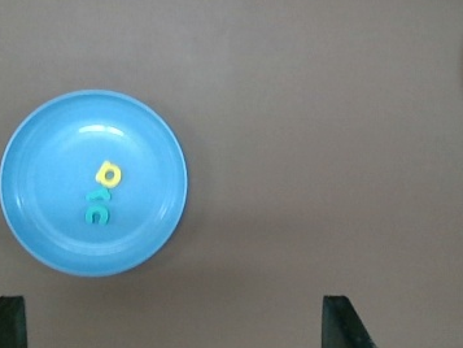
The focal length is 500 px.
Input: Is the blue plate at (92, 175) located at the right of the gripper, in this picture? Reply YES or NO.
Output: NO.
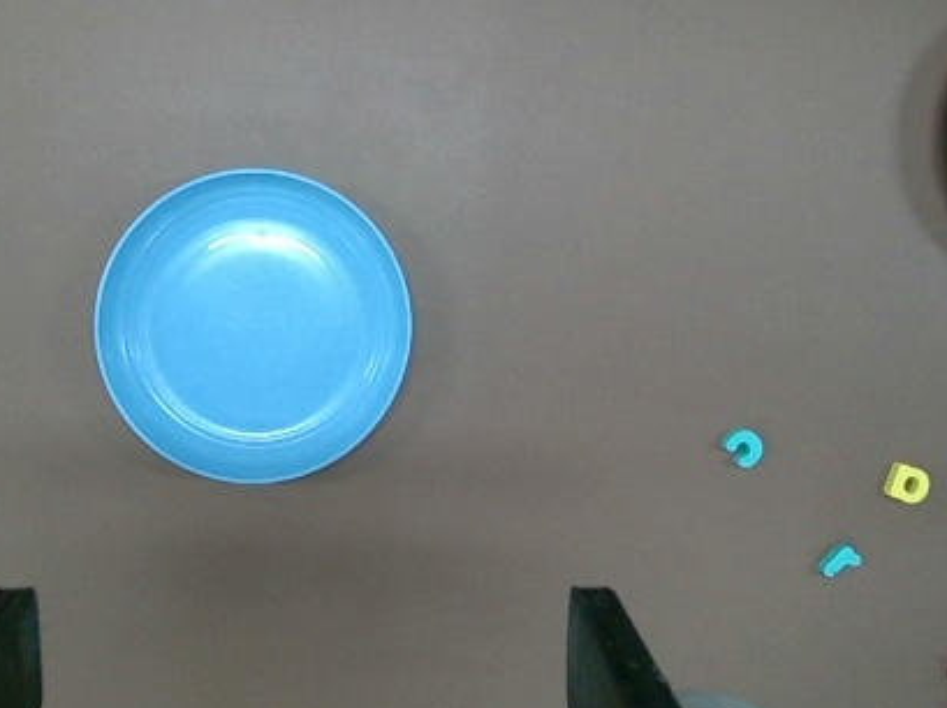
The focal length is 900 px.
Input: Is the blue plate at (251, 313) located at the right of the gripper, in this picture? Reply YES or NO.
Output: NO.
